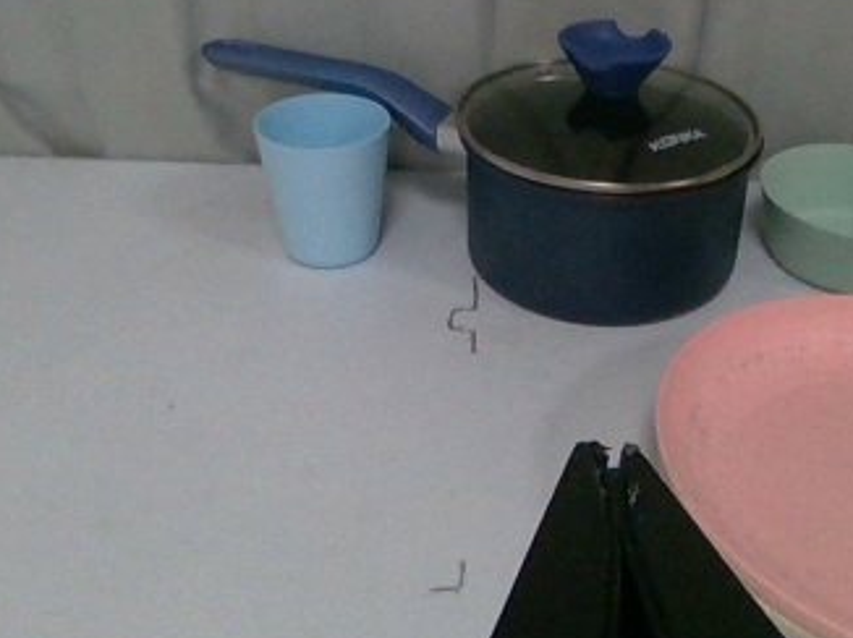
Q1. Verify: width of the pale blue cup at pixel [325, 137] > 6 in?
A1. no

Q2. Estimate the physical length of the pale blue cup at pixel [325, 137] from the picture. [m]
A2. 0.103 m

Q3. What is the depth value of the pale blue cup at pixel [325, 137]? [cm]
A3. 61.8 cm

